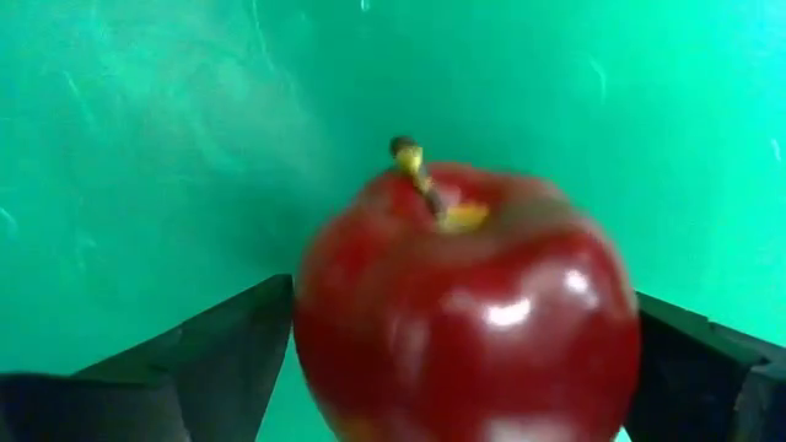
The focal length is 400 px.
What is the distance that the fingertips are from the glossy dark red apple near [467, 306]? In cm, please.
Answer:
4.4 centimeters
